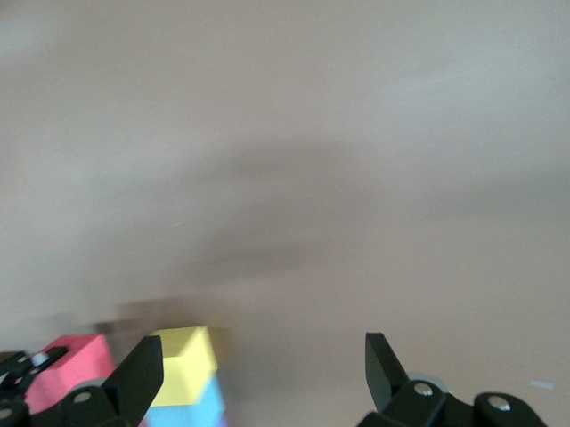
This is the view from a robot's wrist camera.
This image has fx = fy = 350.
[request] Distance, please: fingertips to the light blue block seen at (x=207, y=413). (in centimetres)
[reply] 31.3 cm
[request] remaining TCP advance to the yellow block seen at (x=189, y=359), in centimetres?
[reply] 20.3 cm
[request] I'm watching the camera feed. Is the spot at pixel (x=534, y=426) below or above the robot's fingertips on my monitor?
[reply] below
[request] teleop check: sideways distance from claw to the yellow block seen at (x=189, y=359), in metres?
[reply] left by 0.095 m
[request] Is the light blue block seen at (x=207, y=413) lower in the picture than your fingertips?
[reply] yes
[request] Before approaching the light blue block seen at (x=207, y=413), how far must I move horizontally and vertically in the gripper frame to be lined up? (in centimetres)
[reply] left by 8.3 cm and down by 20.4 cm
